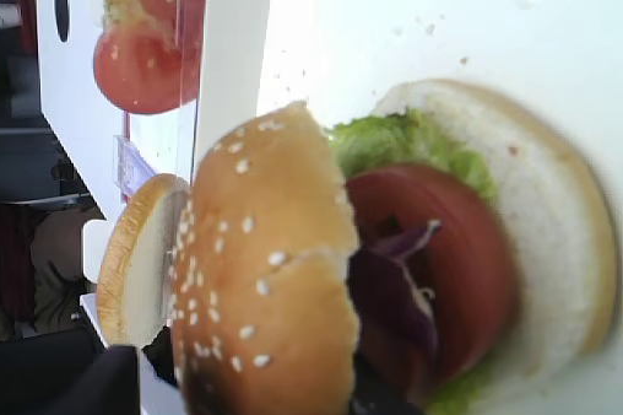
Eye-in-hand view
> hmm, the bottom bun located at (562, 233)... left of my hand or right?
Right.
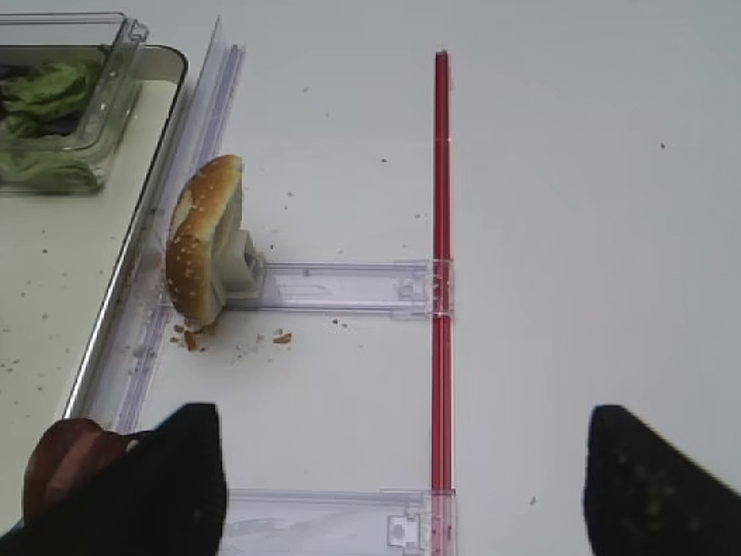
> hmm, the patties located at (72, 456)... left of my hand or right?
Left.
